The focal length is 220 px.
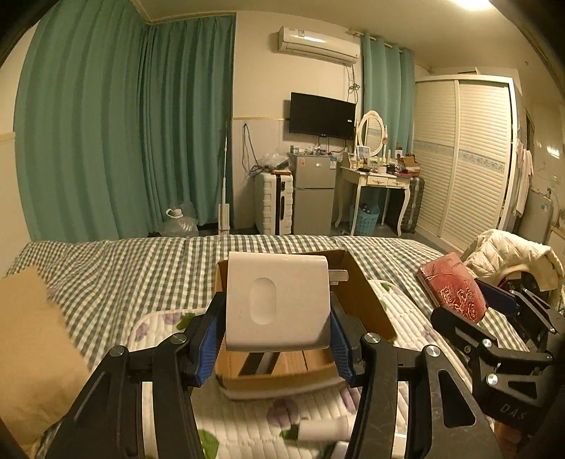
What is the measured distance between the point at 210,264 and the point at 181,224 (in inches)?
47.23

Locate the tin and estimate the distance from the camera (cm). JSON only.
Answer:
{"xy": [452, 288], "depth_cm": 11.7}

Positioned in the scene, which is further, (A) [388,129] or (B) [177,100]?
(A) [388,129]

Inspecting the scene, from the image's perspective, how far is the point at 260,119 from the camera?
1.89 meters

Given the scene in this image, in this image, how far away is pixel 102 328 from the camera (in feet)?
0.88

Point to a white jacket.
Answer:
(509, 251)

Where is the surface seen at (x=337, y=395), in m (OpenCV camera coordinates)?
(0.094, 0.229, 0.255)

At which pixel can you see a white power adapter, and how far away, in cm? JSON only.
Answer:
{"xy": [277, 304], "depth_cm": 9.4}

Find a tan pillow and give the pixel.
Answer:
(32, 353)

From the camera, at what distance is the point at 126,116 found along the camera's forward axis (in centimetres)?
129.5

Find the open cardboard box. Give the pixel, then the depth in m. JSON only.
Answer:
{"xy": [364, 297], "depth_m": 0.300}

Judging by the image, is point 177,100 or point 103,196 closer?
point 103,196

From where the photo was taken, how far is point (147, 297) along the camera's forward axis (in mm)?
371

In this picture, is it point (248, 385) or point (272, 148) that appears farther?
point (272, 148)

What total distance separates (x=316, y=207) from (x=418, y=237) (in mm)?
1344

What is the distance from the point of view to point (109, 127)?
3.446ft

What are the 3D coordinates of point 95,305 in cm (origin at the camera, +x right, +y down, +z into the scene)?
(-35.1, 12.4, 30.5)

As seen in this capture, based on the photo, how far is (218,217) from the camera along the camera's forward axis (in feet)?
7.35

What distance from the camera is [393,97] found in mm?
1887

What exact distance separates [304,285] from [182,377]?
0.07 meters

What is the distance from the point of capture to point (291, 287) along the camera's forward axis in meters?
0.10

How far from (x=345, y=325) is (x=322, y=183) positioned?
6.451 ft
